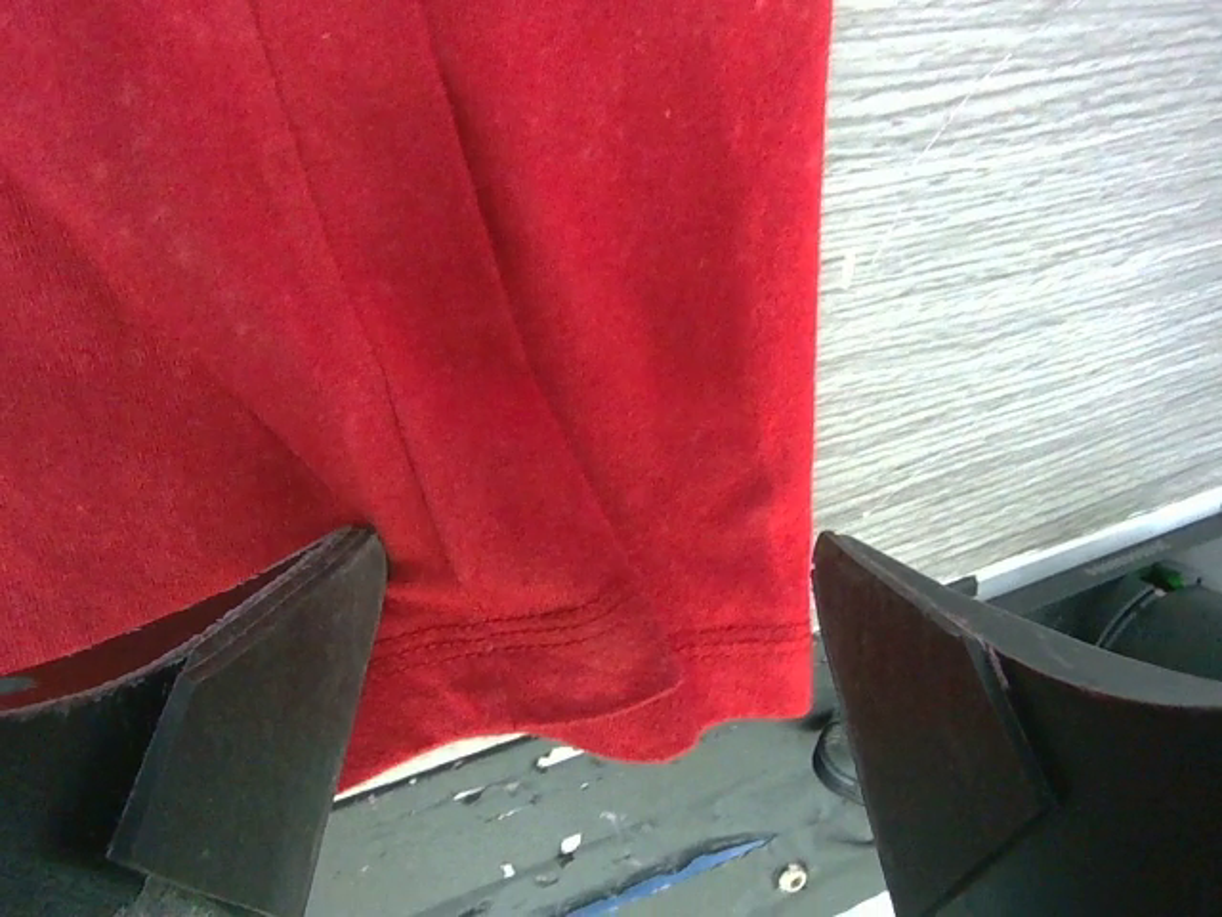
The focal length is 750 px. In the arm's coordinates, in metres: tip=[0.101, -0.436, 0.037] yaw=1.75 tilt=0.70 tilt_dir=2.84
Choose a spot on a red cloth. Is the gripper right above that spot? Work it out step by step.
Red cloth: at (443, 272)
Going straight down, the gripper lands at: (570, 528)
Offset right in the image ~ -0.024 m
Offset up in the image ~ 0.054 m
Image right, in the arm's axes = (cos(yaw), sin(yaw)) = (cos(1.75), sin(1.75)) = (-0.178, 0.984)
Image up, in the arm's axes = (-sin(yaw), cos(yaw)) = (-0.984, -0.178)
Move = offset right * image right + offset up * image up = -0.024 * (-0.178, 0.984) + 0.054 * (-0.984, -0.178) = (-0.049, -0.033) m
Target = tip + move = (0.101, -0.436) + (-0.049, -0.033) = (0.052, -0.469) m
Distance to move = sqrt((-0.049)**2 + (-0.033)**2) = 0.059 m
Lined up (within 0.02 m)? 0.059 >= 0.02, so no
